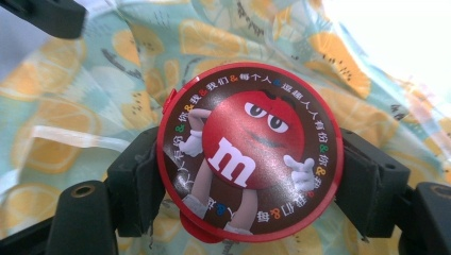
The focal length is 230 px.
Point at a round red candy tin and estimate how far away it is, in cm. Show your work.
Pixel: (249, 143)
Endpoints: (157, 152), (343, 152)
Apparent size = 343 - 157 = 186 px
True size ≈ 6.3 cm
Depth = focal length · true size / apparent size = 230 · 6.3 / 186 = 7.8 cm
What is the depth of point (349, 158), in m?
0.08
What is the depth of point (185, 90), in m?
0.08
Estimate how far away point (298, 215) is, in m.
0.07
